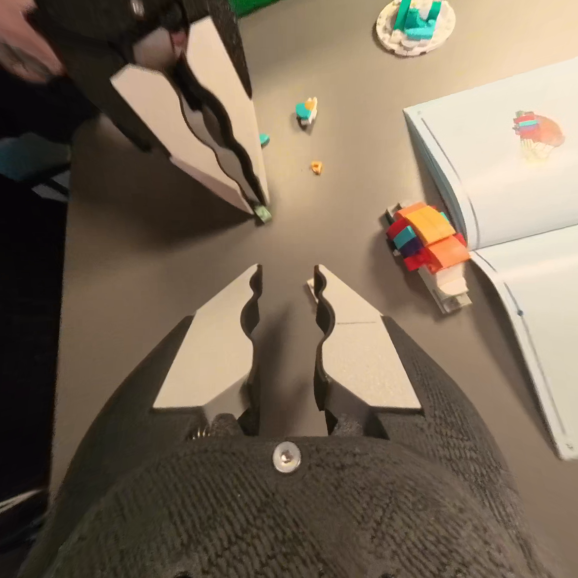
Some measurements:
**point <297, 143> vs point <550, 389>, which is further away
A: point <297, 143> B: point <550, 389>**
A

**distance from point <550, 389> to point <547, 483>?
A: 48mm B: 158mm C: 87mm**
A

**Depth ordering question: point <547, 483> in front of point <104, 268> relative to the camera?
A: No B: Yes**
B

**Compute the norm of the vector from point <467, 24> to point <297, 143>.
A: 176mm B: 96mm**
A

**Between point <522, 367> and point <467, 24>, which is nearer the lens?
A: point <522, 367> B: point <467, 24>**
A

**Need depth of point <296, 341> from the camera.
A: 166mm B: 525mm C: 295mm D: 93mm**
A

